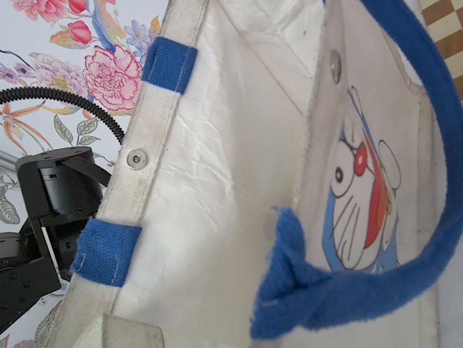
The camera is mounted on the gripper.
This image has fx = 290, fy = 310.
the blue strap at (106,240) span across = 3.6 cm
